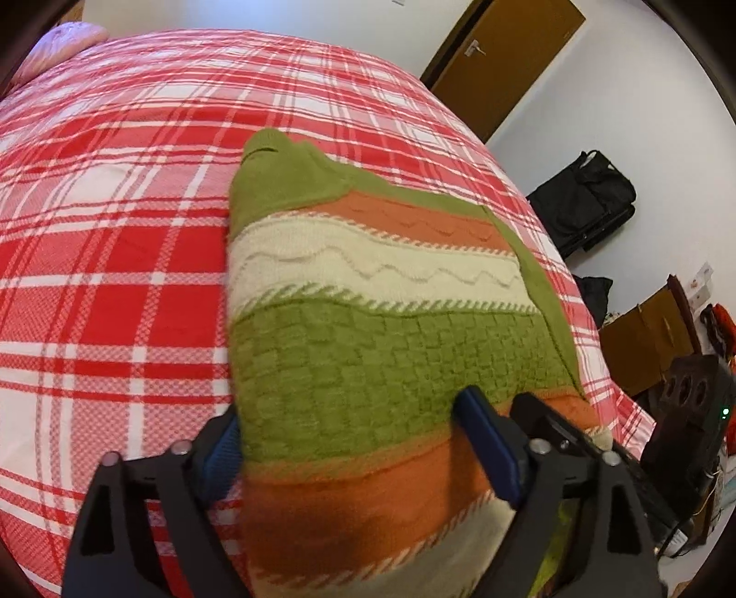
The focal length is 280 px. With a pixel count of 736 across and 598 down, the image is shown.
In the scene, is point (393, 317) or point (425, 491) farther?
point (393, 317)

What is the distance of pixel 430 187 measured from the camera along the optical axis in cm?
25.2

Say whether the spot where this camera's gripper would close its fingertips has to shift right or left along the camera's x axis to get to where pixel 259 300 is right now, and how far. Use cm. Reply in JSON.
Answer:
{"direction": "left", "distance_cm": 3.4}

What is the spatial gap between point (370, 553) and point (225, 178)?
0.21 metres

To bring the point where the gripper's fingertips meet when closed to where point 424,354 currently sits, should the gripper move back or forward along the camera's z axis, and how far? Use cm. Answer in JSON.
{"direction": "back", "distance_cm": 2.3}

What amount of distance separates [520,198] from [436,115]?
0.769 feet

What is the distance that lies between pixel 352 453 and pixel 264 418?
0.03 meters

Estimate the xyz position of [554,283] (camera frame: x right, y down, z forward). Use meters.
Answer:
(0.234, -0.036, 0.278)

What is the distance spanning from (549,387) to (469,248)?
9.8 cm

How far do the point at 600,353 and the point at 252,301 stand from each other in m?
0.41

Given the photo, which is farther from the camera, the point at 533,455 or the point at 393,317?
the point at 393,317

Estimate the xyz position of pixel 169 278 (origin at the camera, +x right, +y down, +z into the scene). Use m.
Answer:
(-0.093, -0.017, 0.116)

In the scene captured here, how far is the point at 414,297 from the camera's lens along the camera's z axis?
12.1 cm

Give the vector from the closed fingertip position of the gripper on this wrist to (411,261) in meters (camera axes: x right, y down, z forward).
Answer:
(0.026, -0.060, 0.005)

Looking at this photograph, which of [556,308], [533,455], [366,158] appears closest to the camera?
[533,455]

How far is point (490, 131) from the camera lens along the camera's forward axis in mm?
1976

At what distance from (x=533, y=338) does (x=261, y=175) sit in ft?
0.57

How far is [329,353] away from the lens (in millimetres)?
90

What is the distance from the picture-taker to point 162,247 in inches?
4.76

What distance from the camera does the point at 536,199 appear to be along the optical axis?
1.55 meters

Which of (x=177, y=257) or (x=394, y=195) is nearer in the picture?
(x=177, y=257)

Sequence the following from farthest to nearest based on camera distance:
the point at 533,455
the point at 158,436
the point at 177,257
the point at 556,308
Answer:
the point at 556,308
the point at 177,257
the point at 158,436
the point at 533,455

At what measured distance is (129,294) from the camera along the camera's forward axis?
0.337ft

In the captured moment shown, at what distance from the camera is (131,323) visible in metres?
0.10

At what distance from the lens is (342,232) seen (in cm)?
12.5

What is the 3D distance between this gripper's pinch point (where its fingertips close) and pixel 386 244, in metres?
0.07

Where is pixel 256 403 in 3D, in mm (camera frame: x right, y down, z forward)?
(-32, 28, 80)
